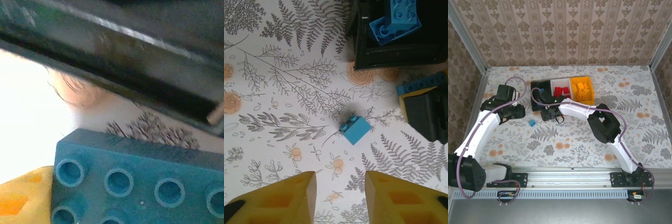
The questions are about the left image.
- the long blue brick located at (x=144, y=176) alignment move from the gripper's centerline: Right: 0.0 centimeters / up: 1.2 centimeters.
- depth of the long blue brick located at (x=144, y=176): 7.8 centimeters.
